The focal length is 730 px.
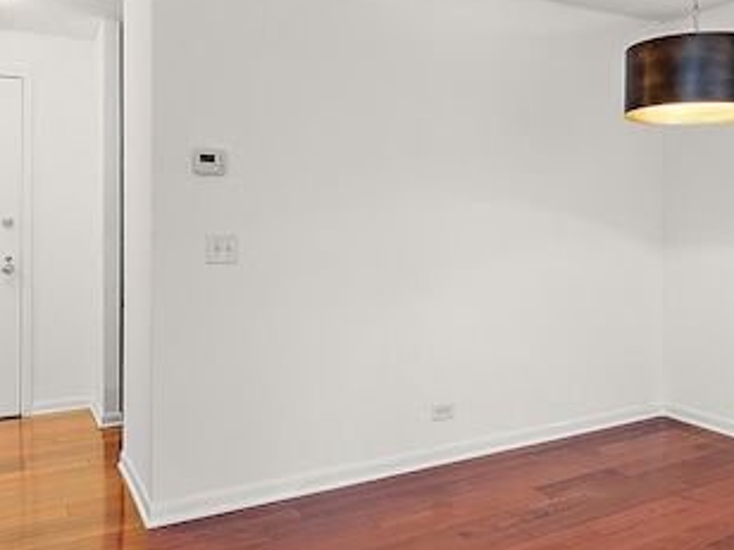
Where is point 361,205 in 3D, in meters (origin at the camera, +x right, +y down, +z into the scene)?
(-0.02, -0.35, 3.66)

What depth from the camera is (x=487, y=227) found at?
4012mm

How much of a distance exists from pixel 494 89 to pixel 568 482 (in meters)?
2.13

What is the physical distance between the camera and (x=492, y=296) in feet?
13.3

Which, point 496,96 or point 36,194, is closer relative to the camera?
point 496,96

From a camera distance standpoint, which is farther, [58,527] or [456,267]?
[456,267]

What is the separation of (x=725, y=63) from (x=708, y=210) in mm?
2136

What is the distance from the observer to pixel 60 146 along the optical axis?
17.1ft

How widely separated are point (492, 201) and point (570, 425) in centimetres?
146

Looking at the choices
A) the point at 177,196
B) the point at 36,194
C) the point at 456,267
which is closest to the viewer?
the point at 177,196

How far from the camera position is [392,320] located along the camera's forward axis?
3.77 metres

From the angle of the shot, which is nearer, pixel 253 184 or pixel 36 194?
pixel 253 184

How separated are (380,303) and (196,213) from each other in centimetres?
101

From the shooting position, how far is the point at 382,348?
376 cm

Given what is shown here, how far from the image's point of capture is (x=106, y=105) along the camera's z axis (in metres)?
4.70

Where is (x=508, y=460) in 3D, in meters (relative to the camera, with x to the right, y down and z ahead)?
(0.78, 1.00, 3.95)

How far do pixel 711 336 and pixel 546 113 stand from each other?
67.3 inches

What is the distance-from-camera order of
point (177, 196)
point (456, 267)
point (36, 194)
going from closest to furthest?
point (177, 196) < point (456, 267) < point (36, 194)

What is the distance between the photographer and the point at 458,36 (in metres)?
3.85

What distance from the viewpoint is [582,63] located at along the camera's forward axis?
4.24 metres

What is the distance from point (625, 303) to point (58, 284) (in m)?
3.80

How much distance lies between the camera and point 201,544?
3.09 metres

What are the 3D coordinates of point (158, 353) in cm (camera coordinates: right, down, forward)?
(-87, 33, 327)
